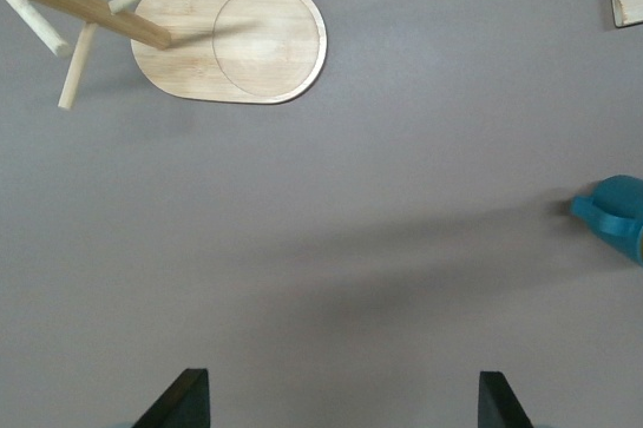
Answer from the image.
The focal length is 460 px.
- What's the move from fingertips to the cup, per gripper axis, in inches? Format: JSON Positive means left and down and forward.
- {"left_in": -10.3, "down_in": -1.2, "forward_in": 10.7}
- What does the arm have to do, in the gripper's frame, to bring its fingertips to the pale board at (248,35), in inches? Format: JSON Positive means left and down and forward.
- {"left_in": 5.1, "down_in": -8.7, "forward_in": 14.3}
